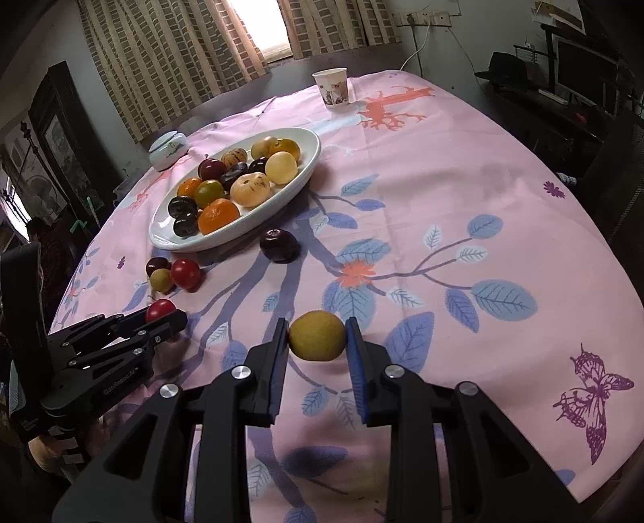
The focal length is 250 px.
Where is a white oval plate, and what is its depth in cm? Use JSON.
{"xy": [164, 225], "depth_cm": 29.8}
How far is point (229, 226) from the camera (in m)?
0.208
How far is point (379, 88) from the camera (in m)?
0.448
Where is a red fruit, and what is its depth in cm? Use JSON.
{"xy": [211, 169], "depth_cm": 30.9}
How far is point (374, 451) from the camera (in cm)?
9.2
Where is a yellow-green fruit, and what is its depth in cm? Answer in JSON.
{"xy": [318, 334], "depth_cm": 10.8}
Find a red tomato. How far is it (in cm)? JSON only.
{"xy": [186, 273], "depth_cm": 21.1}
